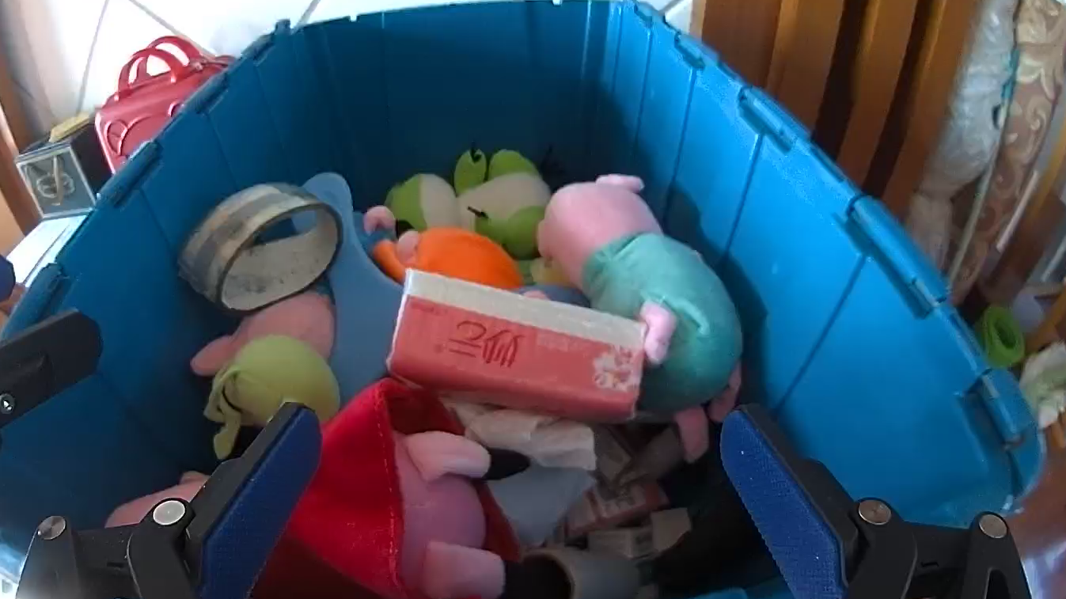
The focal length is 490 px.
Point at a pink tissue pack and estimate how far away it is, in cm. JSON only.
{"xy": [485, 344], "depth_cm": 19.8}
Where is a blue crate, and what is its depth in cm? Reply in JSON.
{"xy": [863, 362], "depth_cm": 16.1}
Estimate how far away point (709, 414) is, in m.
0.259
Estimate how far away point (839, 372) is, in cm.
17.6
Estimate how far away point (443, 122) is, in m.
0.562
